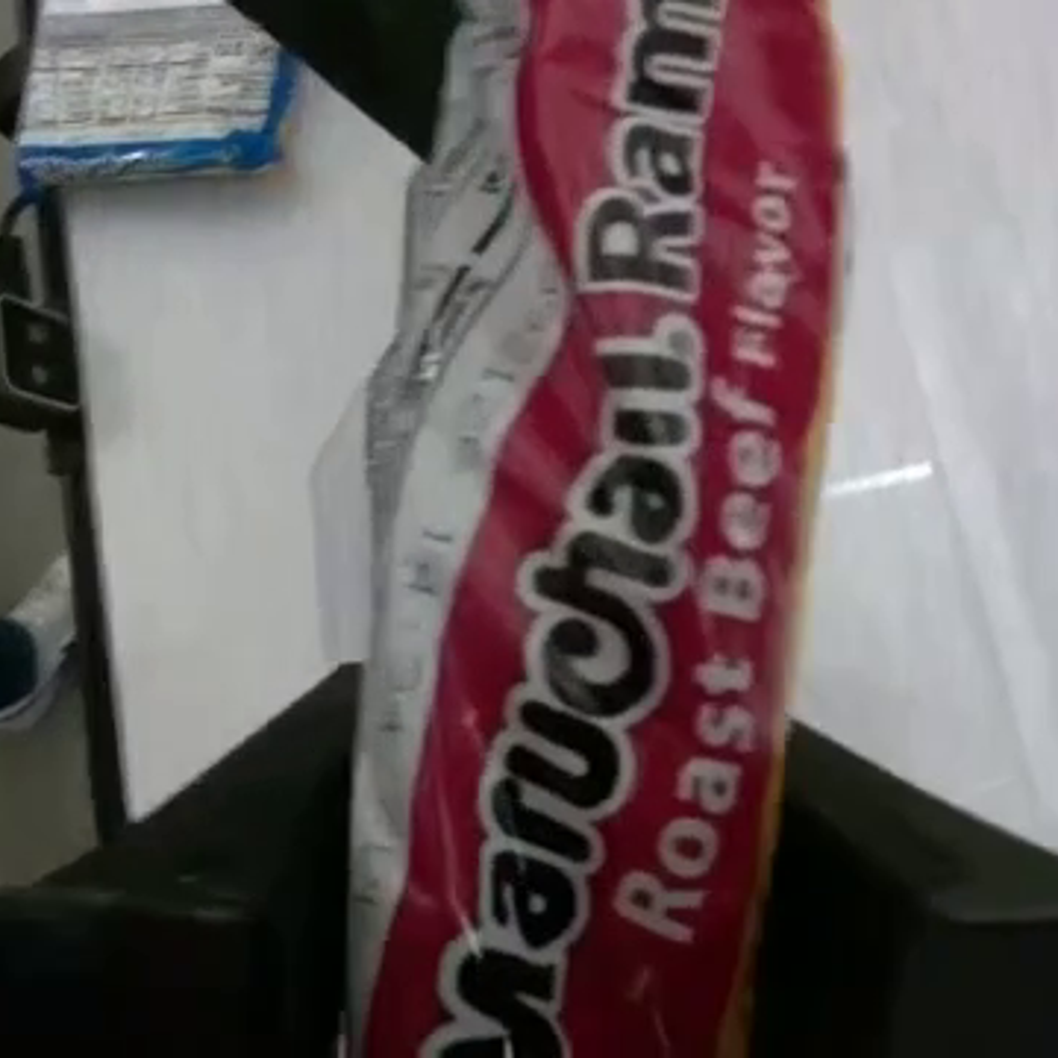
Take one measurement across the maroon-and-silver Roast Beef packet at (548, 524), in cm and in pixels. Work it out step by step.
True span: about 3.4 cm
Edge pixels: (369, 504), (804, 553)
Apparent span = sqrt((804 - 369)^2 + (553 - 504)^2) = 438 px
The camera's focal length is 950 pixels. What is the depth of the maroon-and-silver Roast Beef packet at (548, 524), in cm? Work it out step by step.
Depth = focal length * true span / apparent span = 950 * 3.4 / 438 = 7.4 cm
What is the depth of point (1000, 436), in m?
0.29
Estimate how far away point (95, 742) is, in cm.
38.2
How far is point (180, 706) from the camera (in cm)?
37.0
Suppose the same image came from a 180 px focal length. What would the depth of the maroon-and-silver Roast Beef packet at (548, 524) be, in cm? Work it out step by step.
Depth = focal length * true span / apparent span = 180 * 3.4 / 438 = 1.4 cm
